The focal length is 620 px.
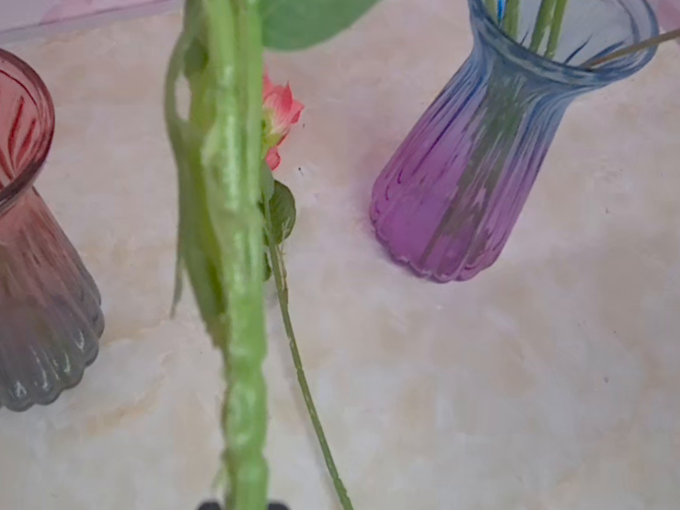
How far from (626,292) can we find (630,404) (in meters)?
0.09

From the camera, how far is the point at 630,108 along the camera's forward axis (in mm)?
652

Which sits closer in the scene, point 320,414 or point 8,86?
point 8,86

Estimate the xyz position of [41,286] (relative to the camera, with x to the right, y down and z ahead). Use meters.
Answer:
(-0.166, 0.016, 0.323)

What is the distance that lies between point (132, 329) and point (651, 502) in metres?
0.36

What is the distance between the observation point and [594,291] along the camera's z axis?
0.54 meters

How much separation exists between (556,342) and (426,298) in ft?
0.33

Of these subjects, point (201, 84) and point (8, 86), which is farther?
point (8, 86)

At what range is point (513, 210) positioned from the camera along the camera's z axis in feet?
1.50

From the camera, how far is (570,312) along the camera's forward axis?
52.3 cm

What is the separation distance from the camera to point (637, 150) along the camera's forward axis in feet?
2.05

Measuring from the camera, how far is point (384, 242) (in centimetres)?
50.0

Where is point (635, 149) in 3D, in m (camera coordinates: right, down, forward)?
(0.268, -0.096, 0.625)

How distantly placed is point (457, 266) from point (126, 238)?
0.824ft

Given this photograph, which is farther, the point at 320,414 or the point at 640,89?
the point at 640,89

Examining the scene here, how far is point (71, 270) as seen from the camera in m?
0.35

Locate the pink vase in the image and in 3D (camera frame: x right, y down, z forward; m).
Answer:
[7, 324], at (-0.181, 0.035, 0.315)

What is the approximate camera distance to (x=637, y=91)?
2.185ft
